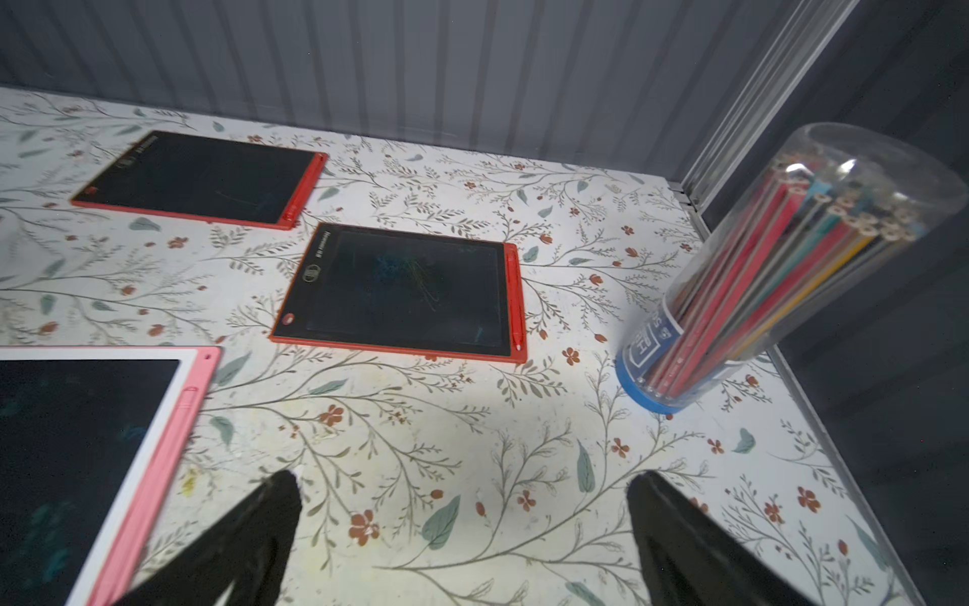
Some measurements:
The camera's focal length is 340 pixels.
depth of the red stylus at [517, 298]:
35 cm
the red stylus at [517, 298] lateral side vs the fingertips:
right
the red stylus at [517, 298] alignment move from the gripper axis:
5 cm to the right; 7 cm down
